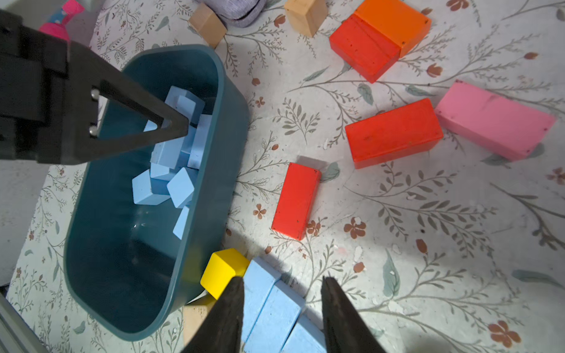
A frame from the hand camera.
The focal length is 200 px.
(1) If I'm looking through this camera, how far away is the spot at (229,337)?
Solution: The depth is 7.2 cm.
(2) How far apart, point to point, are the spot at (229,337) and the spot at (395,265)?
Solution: About 13.9 cm apart.
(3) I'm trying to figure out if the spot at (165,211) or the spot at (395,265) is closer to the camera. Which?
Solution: The spot at (395,265).
